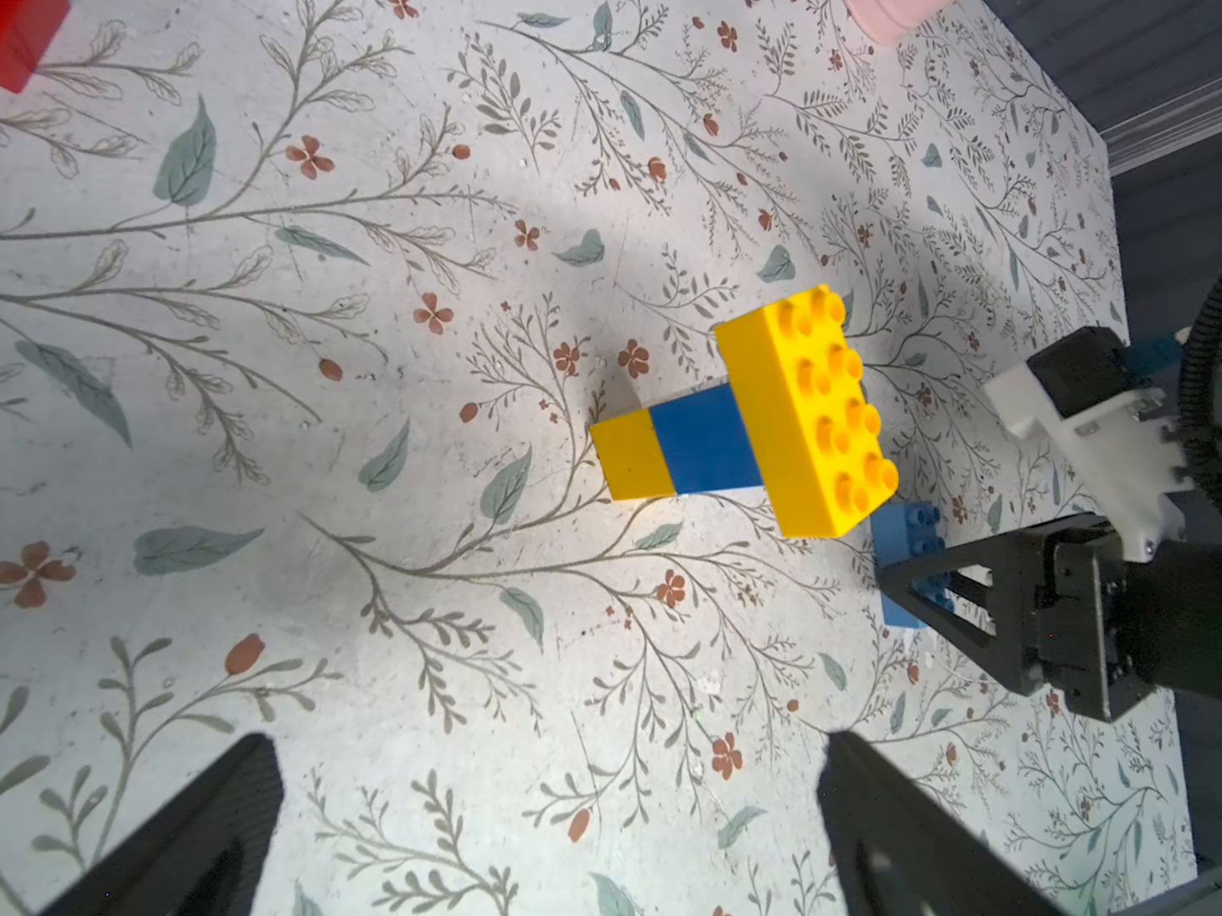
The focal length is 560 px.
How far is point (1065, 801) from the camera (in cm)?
39.5
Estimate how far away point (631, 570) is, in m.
0.236
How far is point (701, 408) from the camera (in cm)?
18.1
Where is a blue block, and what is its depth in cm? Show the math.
Pixel: (700, 428)
Opposite edges: (689, 395), (719, 489)
Apparent size = sqrt((719 - 689)^2 + (489 - 395)^2) = 99 px
True size ≈ 3.1 cm
Distance from the camera = focal length * true size / apparent size = 560 * 3.1 / 99 = 17.5 cm
